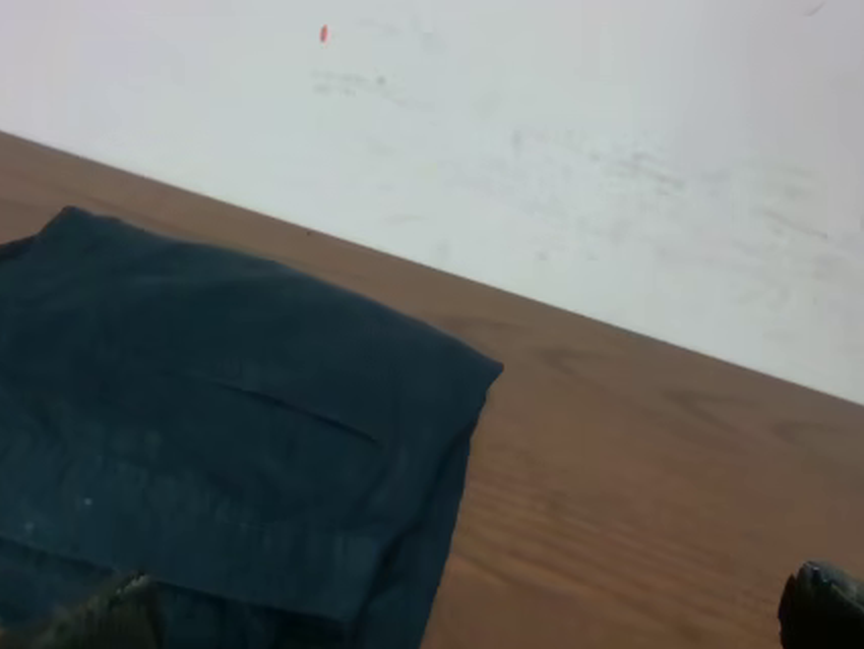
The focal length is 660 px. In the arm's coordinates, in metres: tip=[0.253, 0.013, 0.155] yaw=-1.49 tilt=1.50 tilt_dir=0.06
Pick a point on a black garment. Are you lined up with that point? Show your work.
Black garment: at (133, 403)
Spot straight below the gripper: below the image
Gap right in the image ≈ -0.115 m
Gap up in the image ≈ 0.169 m
Image right, in the arm's axes = (cos(yaw), sin(yaw)) = (cos(-1.49), sin(-1.49)) = (0.081, -0.997)
Image up, in the arm's axes = (-sin(yaw), cos(yaw)) = (0.997, 0.081)
Move = gap right * image right + gap up * image up = -0.115 * (0.081, -0.997) + 0.169 * (0.997, 0.081) = (0.159, 0.128) m
Goal = tip + move = (0.253, 0.013) + (0.159, 0.128) = (0.412, 0.141) m
Length of the move = sqrt(0.159^2 + 0.128^2) = 0.204 m
Lined up (within 0.02 m)? 0.204 >= 0.02, so no
